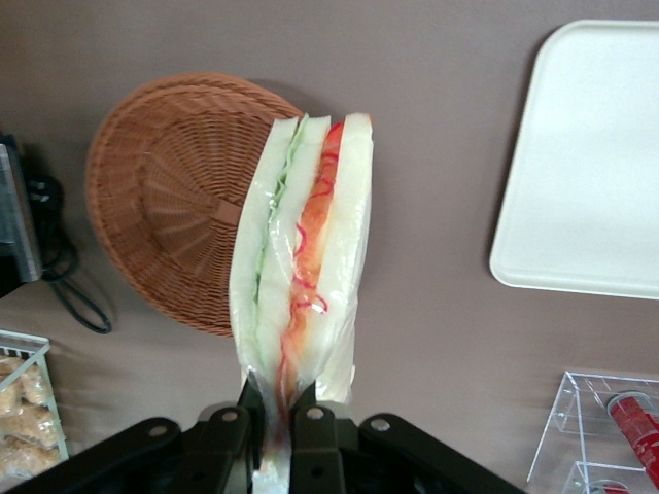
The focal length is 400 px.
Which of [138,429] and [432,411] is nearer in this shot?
[138,429]

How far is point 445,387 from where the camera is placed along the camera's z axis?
54.9cm

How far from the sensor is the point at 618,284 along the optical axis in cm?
45.1

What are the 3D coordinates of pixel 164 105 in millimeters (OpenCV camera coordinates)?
(-162, -142, 384)

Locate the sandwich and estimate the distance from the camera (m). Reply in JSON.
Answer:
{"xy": [304, 257], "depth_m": 0.140}

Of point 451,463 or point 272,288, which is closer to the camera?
point 451,463

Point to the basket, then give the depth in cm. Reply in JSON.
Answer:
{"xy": [165, 216], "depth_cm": 47.0}

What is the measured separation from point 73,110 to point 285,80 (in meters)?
0.245

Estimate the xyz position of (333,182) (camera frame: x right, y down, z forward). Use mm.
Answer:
(0, -27, 152)

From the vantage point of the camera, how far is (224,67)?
0.402 meters

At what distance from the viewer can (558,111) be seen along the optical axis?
380 mm

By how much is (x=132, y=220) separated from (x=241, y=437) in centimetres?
42.3

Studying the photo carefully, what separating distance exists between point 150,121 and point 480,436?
59.5 cm

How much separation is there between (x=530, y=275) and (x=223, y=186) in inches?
14.27

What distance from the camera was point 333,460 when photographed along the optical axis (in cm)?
8.9

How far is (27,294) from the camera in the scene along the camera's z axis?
56.6cm

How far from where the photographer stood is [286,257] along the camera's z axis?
141 mm

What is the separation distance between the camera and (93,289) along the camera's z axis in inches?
21.63

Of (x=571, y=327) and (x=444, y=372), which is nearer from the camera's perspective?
(x=571, y=327)
